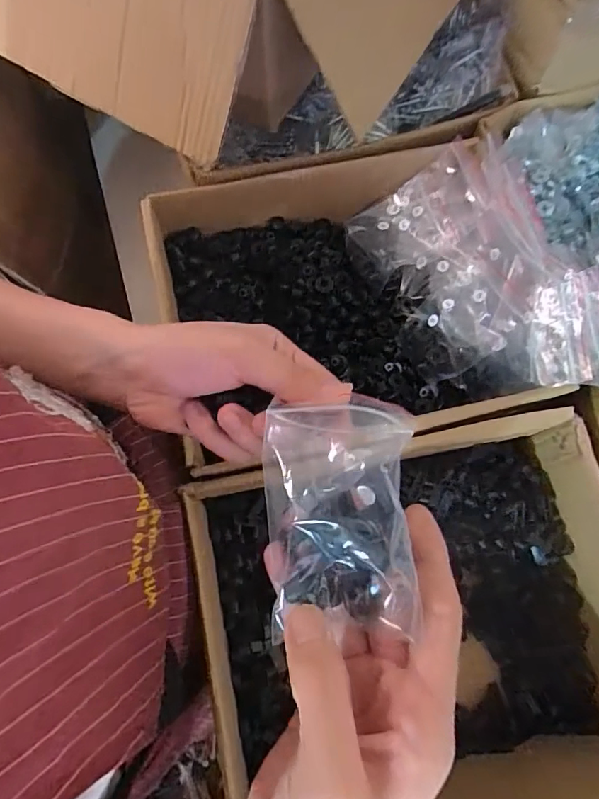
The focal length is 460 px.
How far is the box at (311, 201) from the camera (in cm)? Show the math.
Edges: (145, 199), (446, 146)
Actual size ≈ 26.8 cm
Apparent size = √((446 − 145)² + (199 − 146)²) = 306 px
Depth = focal length × actual size / apparent size = 460 × 26.8 / 306 = 40.3 cm
